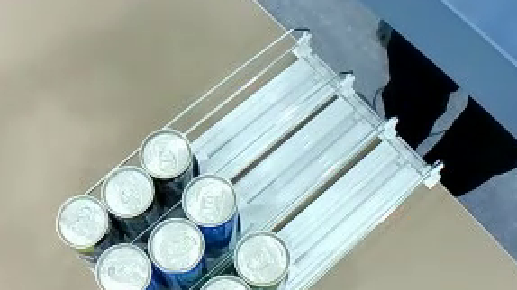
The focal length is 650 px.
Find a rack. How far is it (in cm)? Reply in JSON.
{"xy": [317, 166], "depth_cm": 75.9}
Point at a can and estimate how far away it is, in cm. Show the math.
Location: (262, 251)
Edges: (241, 239), (282, 279)
Apparent size = sqrt((282 - 241)**2 + (279 - 239)**2) = 57 px
Physical size ~ 5.2 cm
Distance from the camera = focal length * physical size / apparent size = 650 * 5.2 / 57 = 59.3 cm
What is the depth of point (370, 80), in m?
1.83
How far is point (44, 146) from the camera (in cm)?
74.9
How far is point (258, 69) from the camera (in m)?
0.80
